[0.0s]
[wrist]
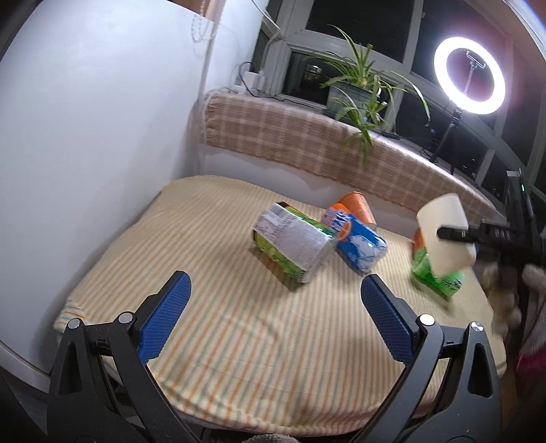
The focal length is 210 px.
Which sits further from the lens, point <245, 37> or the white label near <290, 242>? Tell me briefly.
Point <245, 37>, by depth.
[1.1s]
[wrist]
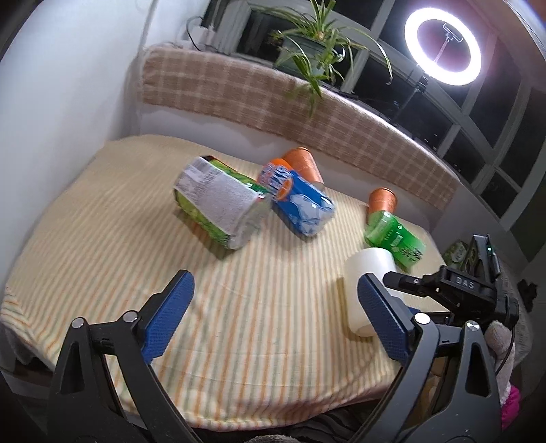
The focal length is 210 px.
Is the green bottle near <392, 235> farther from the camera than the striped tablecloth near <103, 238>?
Yes
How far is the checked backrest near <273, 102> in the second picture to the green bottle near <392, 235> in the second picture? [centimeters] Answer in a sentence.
That's roughly 34.5 centimeters.
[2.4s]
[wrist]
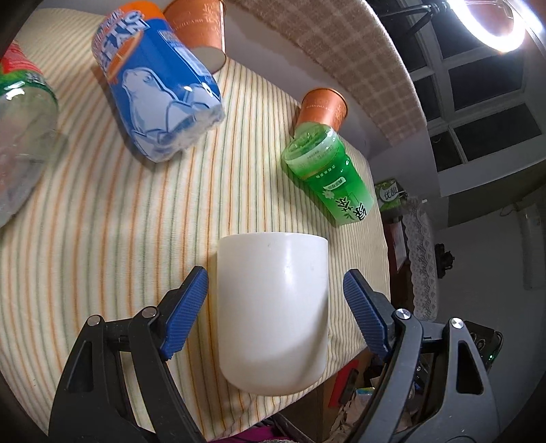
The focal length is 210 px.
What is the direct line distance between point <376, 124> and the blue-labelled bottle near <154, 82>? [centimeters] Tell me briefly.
Close to 47.6 centimeters.
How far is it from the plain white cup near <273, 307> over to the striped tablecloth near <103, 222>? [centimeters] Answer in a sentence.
I'd say 11.0 centimeters.
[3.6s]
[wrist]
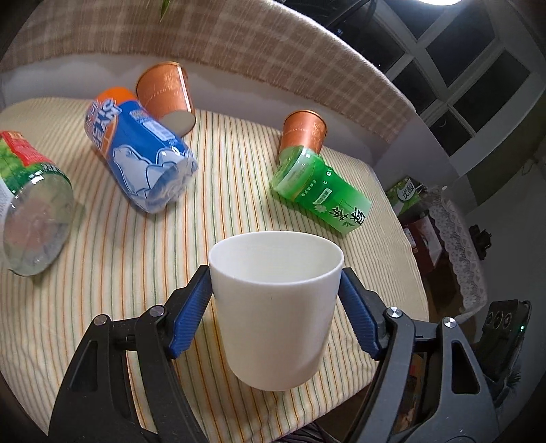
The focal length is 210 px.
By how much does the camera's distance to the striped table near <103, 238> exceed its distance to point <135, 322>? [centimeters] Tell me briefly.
Around 6.9 centimeters, I think.
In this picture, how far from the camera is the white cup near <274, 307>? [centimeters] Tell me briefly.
Maybe 8.1 centimeters.
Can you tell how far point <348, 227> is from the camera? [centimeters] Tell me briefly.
Around 25.4 centimeters.
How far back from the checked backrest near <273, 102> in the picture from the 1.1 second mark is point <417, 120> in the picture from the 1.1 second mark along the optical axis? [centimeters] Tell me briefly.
68.3 centimeters, approximately.
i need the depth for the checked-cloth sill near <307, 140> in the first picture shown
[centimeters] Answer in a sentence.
The checked-cloth sill near <307, 140> in the first picture shown sits about 45.0 centimeters away.
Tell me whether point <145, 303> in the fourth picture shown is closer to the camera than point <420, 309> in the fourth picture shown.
Yes
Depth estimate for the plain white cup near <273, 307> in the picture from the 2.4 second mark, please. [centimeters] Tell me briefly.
Close to 9.3 centimeters.
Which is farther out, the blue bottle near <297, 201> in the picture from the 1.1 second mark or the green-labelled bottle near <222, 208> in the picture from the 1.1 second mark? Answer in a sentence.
The blue bottle is further away.
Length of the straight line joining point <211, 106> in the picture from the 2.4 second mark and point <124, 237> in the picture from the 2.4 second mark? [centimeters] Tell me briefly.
About 9.2 centimeters, straight-line.
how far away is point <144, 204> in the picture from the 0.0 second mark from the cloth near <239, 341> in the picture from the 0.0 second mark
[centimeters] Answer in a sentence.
It comes to 34.4 centimeters.
